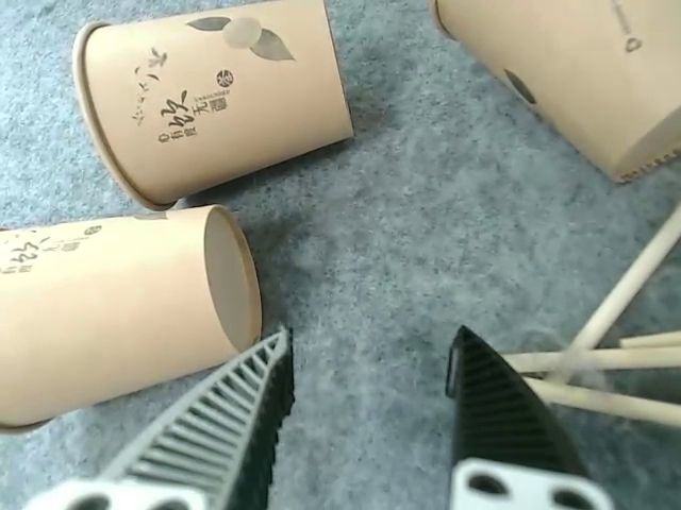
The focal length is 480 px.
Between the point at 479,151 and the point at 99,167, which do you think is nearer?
the point at 479,151

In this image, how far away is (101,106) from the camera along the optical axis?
0.143 m

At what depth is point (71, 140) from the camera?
0.232m

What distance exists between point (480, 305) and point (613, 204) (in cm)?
5.1

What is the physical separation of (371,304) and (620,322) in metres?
0.074

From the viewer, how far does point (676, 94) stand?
0.115 m

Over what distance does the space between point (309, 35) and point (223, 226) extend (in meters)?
0.063

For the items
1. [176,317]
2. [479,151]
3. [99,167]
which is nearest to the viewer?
[176,317]

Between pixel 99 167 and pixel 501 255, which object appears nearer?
pixel 501 255

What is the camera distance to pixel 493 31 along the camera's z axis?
0.482 ft

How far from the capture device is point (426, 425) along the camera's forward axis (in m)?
0.147

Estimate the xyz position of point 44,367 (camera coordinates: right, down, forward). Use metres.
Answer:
(-0.081, 0.030, 0.131)

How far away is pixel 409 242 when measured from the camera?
164 millimetres

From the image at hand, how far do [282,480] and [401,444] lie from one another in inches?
1.58

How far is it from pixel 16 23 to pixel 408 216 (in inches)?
10.38

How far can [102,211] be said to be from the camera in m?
0.213

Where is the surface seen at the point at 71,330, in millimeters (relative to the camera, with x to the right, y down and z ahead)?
(-72, 20, 129)

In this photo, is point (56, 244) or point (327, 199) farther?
point (327, 199)

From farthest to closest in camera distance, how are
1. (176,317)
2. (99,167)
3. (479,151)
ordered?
1. (99,167)
2. (479,151)
3. (176,317)

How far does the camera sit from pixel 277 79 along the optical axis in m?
0.146

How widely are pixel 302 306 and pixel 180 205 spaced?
0.231 feet

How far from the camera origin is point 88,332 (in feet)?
0.425

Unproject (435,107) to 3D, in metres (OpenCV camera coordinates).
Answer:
(0.035, -0.055, 0.177)
